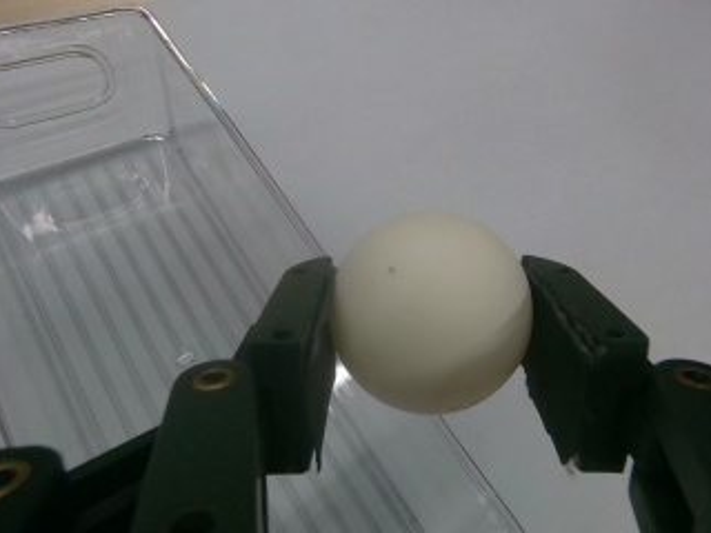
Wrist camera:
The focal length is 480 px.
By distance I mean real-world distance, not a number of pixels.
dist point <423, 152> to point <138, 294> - 0.18 metres
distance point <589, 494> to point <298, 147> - 0.23 metres
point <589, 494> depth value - 0.21 metres
